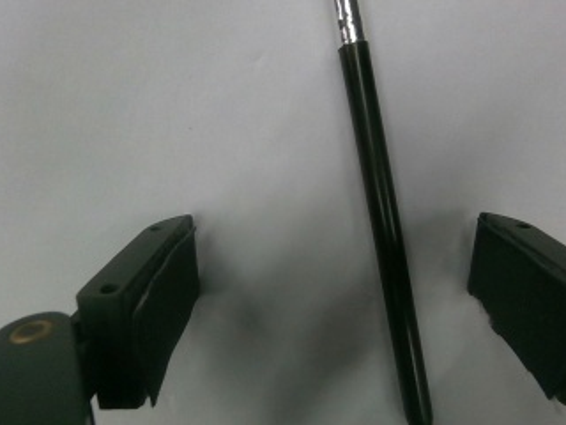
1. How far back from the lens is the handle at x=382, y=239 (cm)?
That's 9.8 cm.
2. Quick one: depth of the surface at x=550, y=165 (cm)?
9.9 cm, roughly.
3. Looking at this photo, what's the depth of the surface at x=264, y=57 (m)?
It's about 0.099 m away.
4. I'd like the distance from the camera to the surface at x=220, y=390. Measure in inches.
Around 4.2 in.
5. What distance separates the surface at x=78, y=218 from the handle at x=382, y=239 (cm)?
About 8.1 cm.
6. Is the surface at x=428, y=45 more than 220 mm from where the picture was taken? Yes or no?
No
